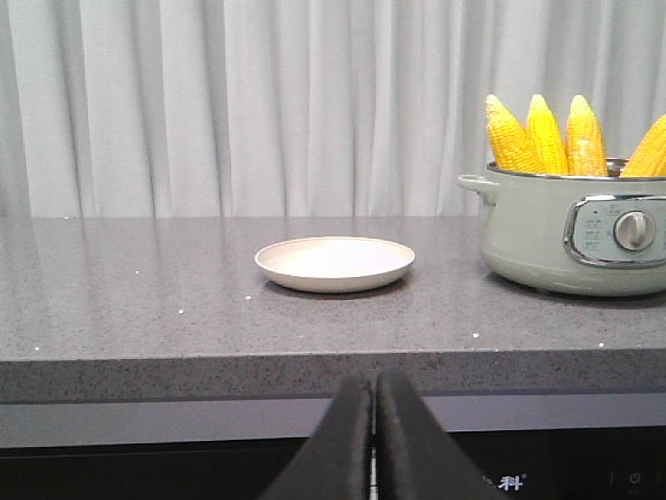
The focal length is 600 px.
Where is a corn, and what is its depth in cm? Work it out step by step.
Position in the image: (585, 136)
Opposite edges: (567, 138), (601, 134)
Apparent span = sqrt((601 - 567)^2 + (138 - 134)^2) = 34 px
Physical span ≈ 4.2 cm
Distance = focal length * physical span / apparent span = 600 * 4.2 / 34 = 74.1 cm
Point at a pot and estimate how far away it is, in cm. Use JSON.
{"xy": [593, 228], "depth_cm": 59.9}
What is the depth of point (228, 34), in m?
1.03
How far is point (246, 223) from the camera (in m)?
1.05
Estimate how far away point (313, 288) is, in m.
0.65
